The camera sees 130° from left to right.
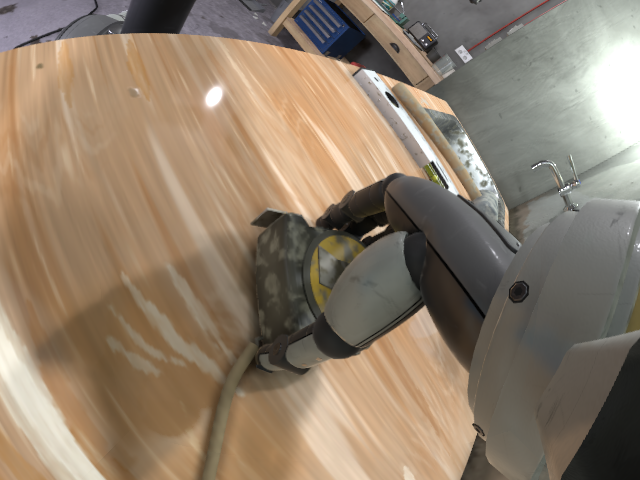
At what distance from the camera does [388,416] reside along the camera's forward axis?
0.174 metres

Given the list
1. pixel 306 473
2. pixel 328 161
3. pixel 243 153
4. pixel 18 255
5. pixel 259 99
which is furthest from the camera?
pixel 328 161

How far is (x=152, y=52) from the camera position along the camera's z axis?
6.12 inches

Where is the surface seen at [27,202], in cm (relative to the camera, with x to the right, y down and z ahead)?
(-13.7, -1.8, 8.0)

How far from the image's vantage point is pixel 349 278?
0.272ft

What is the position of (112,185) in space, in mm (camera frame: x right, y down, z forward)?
(-105, -28, 114)

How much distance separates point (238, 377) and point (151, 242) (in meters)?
0.077

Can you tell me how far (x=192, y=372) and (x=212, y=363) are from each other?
0.011m

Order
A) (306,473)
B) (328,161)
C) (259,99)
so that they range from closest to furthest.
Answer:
(306,473) → (259,99) → (328,161)

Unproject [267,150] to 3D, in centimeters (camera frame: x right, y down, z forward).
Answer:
(-3.8, -6.5, 19.7)

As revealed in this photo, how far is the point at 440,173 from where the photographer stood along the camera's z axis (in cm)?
38.9

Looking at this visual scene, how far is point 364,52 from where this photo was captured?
7.387 ft

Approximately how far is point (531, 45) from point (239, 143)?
3.888 ft

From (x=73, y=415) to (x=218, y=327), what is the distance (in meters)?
0.084

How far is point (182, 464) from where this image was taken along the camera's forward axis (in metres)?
0.087

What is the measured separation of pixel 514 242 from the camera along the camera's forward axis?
0.198 feet

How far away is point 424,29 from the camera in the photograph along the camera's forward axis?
5.767 feet

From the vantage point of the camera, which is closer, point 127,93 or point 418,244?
point 418,244

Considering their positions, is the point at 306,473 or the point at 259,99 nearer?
the point at 306,473

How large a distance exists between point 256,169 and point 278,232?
0.214 feet

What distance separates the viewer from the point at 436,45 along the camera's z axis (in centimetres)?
185.9

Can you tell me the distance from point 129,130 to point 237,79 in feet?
0.370

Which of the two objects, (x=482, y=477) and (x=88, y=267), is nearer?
(x=88, y=267)
